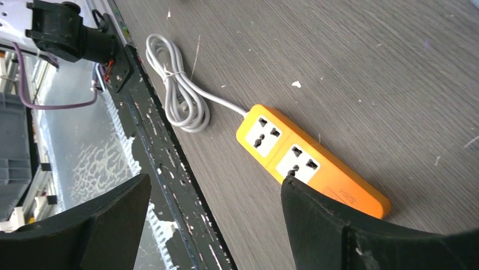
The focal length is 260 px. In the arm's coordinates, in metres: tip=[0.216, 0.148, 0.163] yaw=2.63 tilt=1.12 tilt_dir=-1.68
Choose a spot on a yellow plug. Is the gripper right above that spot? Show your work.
Yellow plug: at (283, 148)
Spot straight below the gripper: (312, 178)
Error right in the picture ≈ -0.017 m
Error up in the picture ≈ 0.030 m
Picture right, in the arm's axes = (cos(yaw), sin(yaw)) = (cos(2.63), sin(2.63)) = (-0.872, 0.490)
Picture up, in the arm's axes = (-sin(yaw), cos(yaw)) = (-0.490, -0.872)
Move = error right × picture right + error up × picture up = -0.017 × (-0.872, 0.490) + 0.030 × (-0.490, -0.872) = (0.000, -0.034) m
Goal = tip + move = (0.216, 0.148) + (0.000, -0.034) = (0.216, 0.114) m
Length of the move = √(0.000² + (-0.034)²) = 0.034 m
Lined up (within 0.02 m)? 0.034 ≥ 0.02, so no
